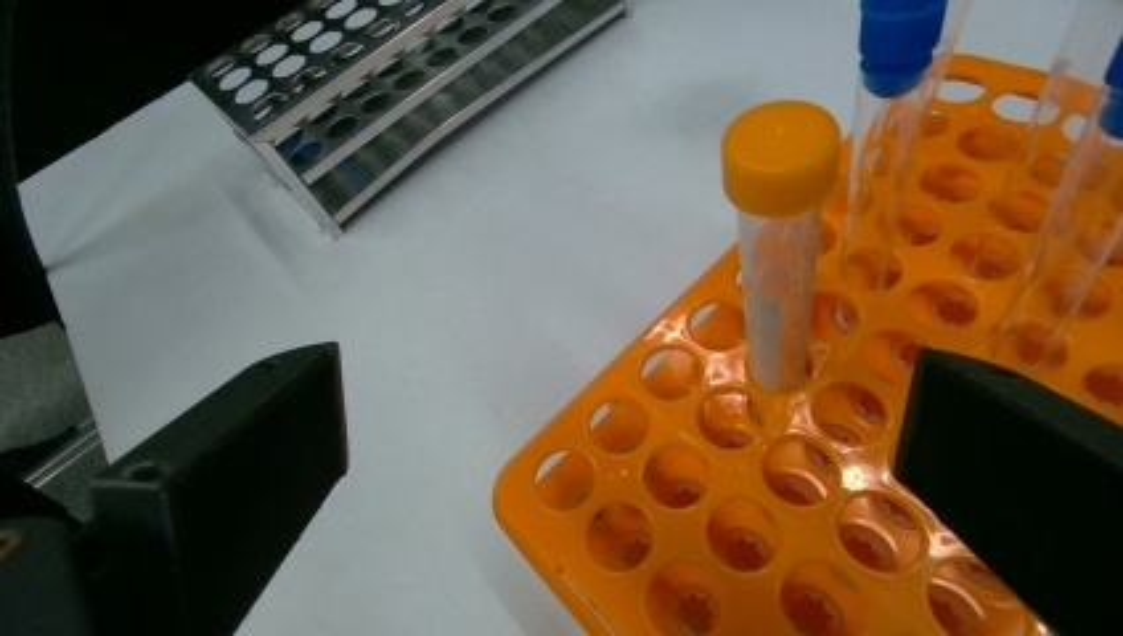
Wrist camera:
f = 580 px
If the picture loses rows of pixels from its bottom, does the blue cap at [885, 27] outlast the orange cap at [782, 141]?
Yes
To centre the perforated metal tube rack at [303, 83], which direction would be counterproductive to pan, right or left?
Right
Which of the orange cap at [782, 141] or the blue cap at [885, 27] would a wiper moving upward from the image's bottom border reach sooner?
The orange cap
